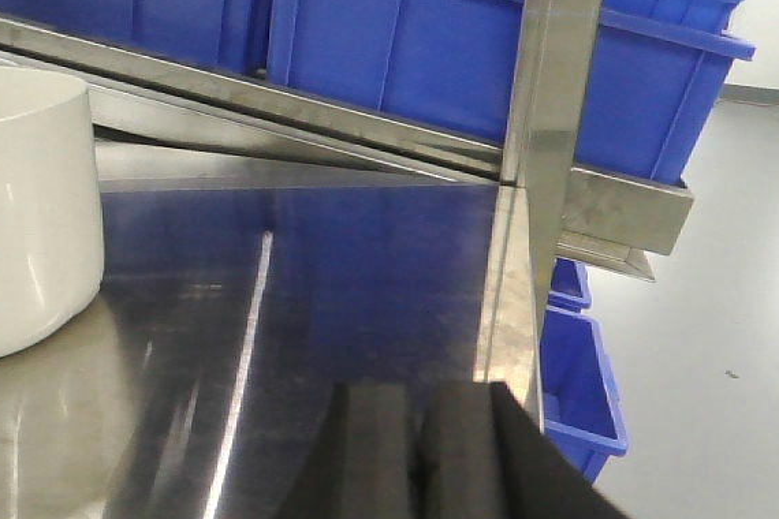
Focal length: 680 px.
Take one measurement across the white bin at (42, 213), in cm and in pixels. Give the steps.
Actual size ≈ 14.2 cm
Edges: (42, 71), (42, 339)
Size in pixels = 339 - 71 = 268 px
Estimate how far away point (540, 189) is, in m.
0.626
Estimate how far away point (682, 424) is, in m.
1.602
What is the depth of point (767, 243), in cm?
259.5
